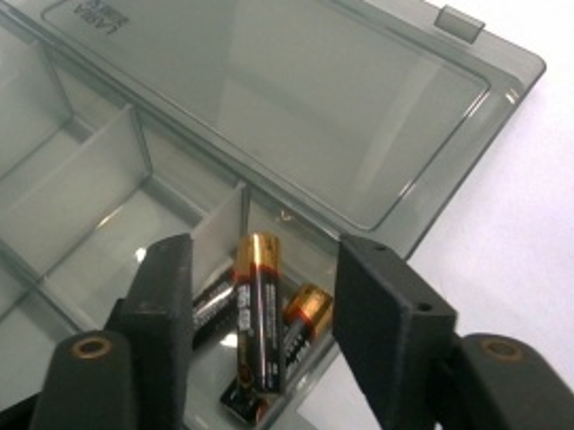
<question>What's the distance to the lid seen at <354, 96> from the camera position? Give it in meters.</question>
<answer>0.202 m</answer>
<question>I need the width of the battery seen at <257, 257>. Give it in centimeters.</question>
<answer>1.2 cm</answer>
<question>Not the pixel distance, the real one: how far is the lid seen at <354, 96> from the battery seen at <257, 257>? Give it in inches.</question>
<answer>4.1 in</answer>
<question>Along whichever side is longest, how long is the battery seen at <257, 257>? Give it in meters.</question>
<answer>0.048 m</answer>
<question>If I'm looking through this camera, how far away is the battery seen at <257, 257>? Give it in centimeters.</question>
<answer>14.2 cm</answer>
